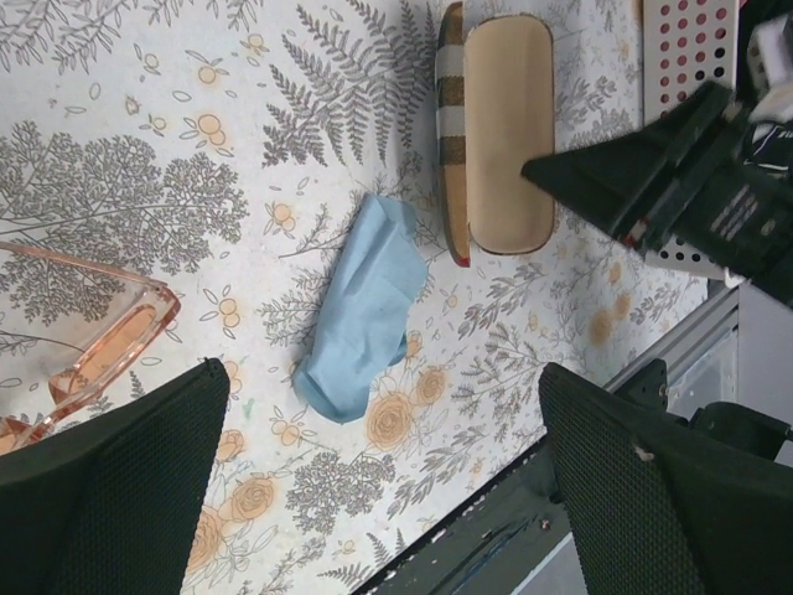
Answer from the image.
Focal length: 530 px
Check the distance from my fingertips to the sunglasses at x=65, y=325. About 17.9cm from the sunglasses at x=65, y=325.
